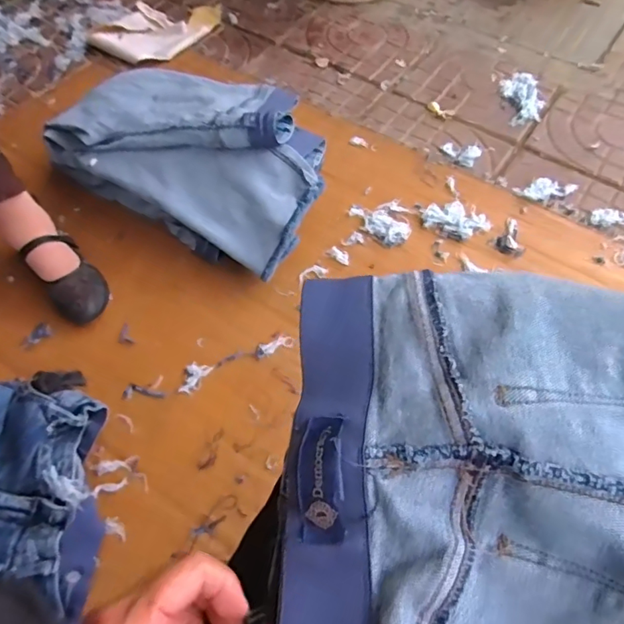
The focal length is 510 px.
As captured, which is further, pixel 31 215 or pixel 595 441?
pixel 31 215

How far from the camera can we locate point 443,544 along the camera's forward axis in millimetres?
235

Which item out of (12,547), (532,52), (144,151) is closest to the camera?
(12,547)

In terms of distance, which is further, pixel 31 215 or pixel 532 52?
pixel 532 52

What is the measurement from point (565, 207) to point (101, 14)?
1290mm

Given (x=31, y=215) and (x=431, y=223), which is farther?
(x=431, y=223)

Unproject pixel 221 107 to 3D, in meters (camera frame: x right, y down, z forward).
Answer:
(-0.158, -0.359, 0.894)

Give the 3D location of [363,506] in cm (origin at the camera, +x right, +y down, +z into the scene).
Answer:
(2.5, 9.4, 24.8)

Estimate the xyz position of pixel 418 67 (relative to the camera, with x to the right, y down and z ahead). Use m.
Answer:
(0.255, -0.589, 1.227)

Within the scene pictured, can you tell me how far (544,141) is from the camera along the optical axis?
106.9 centimetres

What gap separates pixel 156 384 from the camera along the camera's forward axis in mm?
767

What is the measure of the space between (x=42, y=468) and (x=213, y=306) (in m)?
0.333

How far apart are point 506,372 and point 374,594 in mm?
124

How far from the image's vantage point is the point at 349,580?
0.782 ft

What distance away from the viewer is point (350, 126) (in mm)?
1094

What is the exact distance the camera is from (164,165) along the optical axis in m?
0.868

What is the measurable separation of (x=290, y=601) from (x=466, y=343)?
15.6 cm

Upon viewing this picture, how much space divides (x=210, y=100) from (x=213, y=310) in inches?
15.37

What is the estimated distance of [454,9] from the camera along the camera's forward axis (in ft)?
4.613

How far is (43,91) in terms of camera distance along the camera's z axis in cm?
120.3

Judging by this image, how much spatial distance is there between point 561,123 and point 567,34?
16.02 inches

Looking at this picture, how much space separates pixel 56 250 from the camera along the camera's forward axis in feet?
2.732

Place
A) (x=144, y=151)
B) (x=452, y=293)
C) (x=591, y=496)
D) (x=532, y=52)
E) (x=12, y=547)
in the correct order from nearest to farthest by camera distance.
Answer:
(x=591, y=496) → (x=452, y=293) → (x=12, y=547) → (x=144, y=151) → (x=532, y=52)
